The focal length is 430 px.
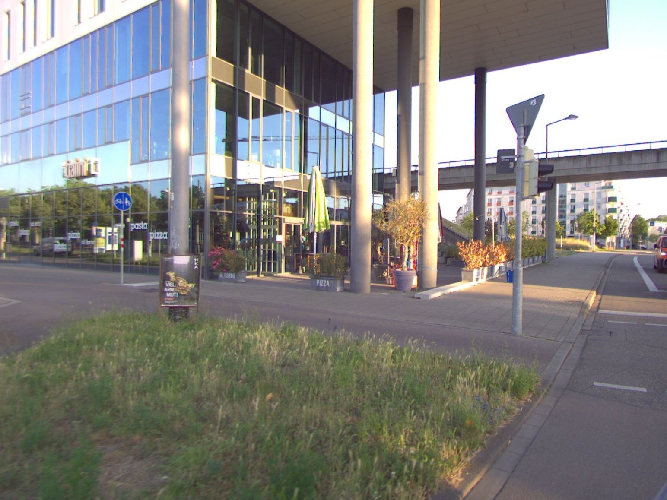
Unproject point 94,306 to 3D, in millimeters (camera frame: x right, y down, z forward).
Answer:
(-4945, 1130, 9226)

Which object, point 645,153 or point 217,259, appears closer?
point 217,259

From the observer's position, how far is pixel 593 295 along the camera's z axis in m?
11.2

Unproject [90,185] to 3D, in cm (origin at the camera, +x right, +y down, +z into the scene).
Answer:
(-1119, -288, 2050)

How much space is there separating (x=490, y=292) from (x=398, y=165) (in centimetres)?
744

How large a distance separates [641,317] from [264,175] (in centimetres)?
1405

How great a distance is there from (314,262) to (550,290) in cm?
700

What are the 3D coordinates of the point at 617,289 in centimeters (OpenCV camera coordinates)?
(930, 123, 1355)

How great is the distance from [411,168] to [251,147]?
657 cm

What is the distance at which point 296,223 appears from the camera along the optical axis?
19890 mm

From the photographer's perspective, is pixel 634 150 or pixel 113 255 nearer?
pixel 634 150

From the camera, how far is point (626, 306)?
10.0 m

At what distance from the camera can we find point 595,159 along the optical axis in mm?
26814

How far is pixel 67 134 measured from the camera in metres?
21.6

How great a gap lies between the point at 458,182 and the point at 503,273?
667 inches

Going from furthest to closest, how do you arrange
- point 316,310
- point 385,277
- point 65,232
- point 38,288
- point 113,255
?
1. point 113,255
2. point 65,232
3. point 385,277
4. point 38,288
5. point 316,310

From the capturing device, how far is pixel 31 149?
24.0 metres

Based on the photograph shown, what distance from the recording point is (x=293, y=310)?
9.09 meters

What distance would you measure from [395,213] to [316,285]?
10.3 feet

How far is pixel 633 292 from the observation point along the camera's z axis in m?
12.7

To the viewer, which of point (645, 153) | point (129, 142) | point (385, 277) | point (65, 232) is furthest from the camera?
point (645, 153)

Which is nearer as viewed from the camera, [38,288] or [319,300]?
[319,300]

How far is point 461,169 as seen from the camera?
3193 centimetres
